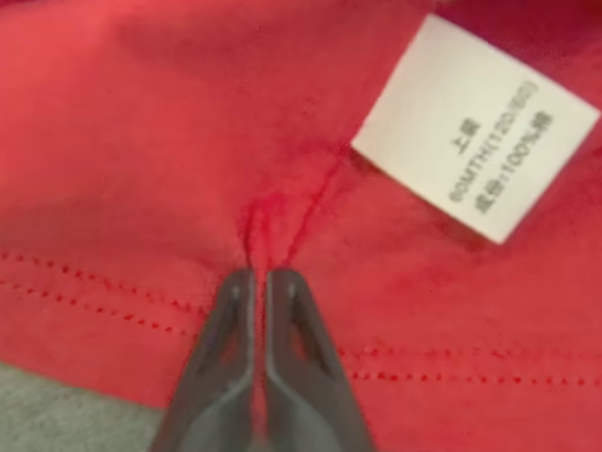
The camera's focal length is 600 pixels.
What depth does the camera see the small white label at (474, 131) at?
Around 9.1cm
Can I get the width of the small white label at (474, 131)?
Around 2.9cm
